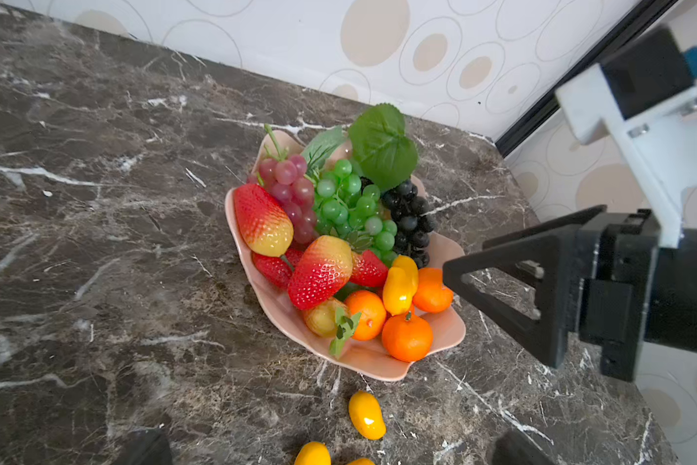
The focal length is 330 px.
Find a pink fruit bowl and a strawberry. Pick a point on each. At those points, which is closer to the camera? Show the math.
Pink fruit bowl: at (366, 356), depth ≈ 27.6 cm
Strawberry: at (264, 222), depth ≈ 24.9 cm
Comparison: 24.9 < 27.6
Closer to the camera: strawberry
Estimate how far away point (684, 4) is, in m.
0.529
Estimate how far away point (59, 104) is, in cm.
31.1
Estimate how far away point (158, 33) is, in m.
0.410
